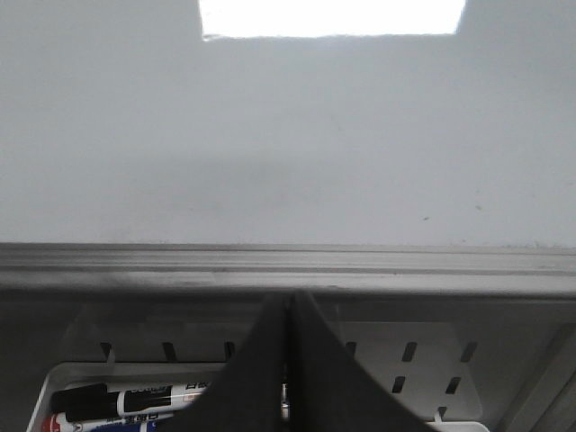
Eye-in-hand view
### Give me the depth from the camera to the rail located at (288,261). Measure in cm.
19.5 cm

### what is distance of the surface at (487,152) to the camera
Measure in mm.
199 mm

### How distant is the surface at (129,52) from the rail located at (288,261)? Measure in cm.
11.8 cm

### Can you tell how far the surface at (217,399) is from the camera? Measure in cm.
6.9 cm

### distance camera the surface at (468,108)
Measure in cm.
20.1 cm

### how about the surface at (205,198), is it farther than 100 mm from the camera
yep

